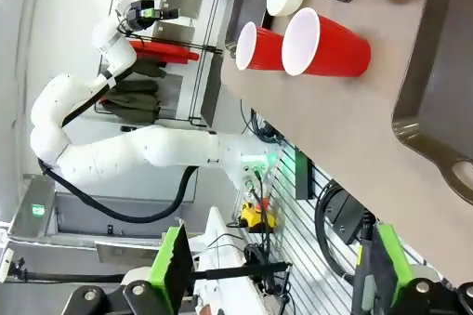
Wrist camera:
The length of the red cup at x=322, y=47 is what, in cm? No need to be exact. ~13 centimetres
